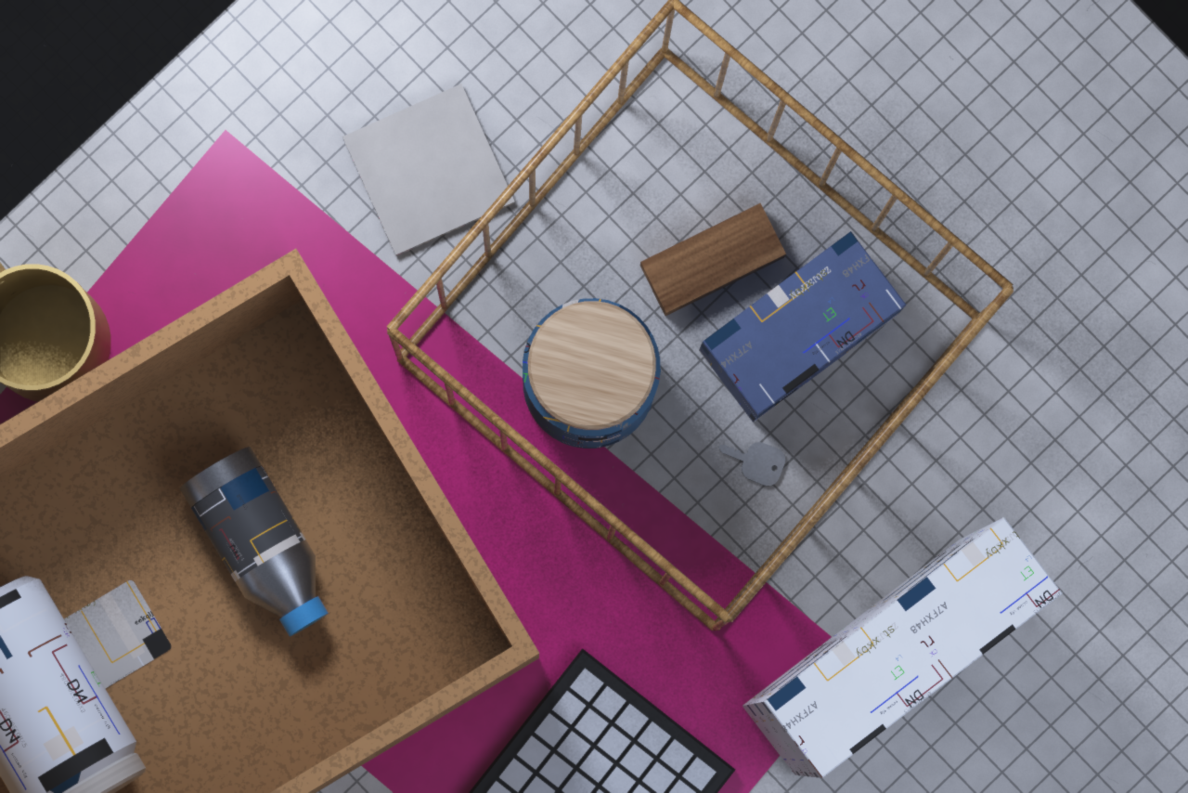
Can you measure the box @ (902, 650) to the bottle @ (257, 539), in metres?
0.48 m
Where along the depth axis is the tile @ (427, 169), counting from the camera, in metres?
3.17 m
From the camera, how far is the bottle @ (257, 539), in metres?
3.10 m
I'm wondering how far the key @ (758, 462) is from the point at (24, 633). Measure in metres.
0.50 m
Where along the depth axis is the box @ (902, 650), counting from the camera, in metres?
2.86 m
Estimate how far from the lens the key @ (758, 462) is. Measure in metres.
3.16 m
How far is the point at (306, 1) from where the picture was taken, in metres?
3.18 m
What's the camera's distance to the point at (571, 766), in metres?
3.13 m
